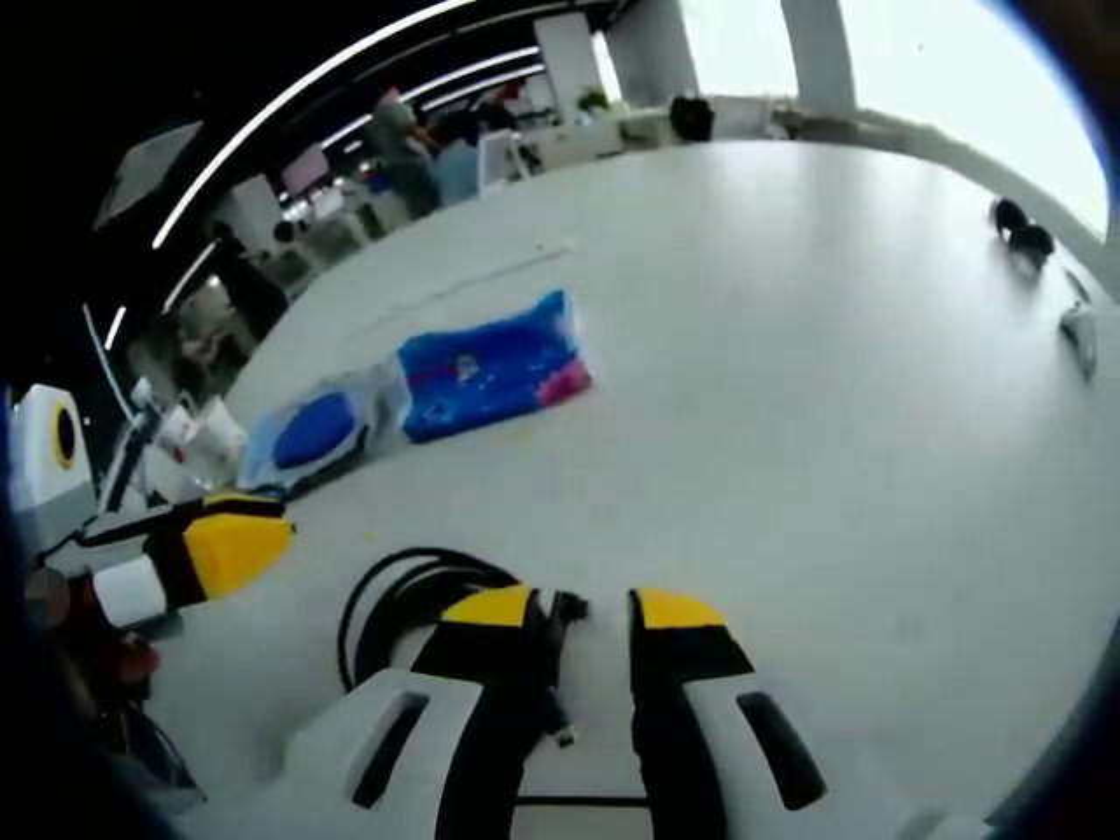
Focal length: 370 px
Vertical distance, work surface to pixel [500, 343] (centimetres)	2.2
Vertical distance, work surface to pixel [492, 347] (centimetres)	2.1
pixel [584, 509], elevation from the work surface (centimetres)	0.0
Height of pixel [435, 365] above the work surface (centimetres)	2.5
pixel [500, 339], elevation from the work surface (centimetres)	2.4
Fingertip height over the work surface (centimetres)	2.5
